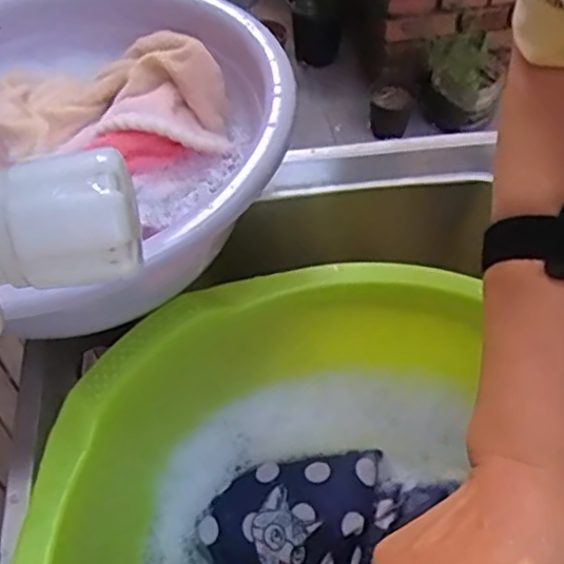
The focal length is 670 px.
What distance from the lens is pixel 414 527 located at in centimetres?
30.9

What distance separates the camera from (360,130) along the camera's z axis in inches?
69.53

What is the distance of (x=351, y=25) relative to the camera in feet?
6.26

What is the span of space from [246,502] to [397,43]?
147.1cm

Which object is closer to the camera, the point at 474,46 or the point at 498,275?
the point at 498,275

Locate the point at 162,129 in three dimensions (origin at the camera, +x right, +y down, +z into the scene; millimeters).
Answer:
(-83, -106, 466)

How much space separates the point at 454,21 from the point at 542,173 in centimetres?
146.1

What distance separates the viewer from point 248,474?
0.48m

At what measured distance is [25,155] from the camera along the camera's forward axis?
47.4 centimetres

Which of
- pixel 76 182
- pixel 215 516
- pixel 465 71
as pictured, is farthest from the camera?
pixel 465 71

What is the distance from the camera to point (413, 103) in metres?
1.69

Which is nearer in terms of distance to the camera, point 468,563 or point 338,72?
point 468,563

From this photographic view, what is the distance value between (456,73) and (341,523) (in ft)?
4.33

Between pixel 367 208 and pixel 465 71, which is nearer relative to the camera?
pixel 367 208

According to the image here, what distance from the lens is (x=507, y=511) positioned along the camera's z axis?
286 millimetres

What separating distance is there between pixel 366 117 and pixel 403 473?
4.709 feet

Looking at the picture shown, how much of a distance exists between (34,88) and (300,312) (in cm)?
27.6

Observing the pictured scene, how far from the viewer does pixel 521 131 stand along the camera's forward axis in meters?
0.33

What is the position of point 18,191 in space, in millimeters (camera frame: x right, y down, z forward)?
(-65, -22, 165)

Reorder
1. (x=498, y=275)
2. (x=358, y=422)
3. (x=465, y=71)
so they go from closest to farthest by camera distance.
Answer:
(x=498, y=275) → (x=358, y=422) → (x=465, y=71)

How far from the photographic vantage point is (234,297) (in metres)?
0.46

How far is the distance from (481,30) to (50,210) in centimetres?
163.7

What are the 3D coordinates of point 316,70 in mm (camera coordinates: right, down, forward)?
(95, -580, 1856)
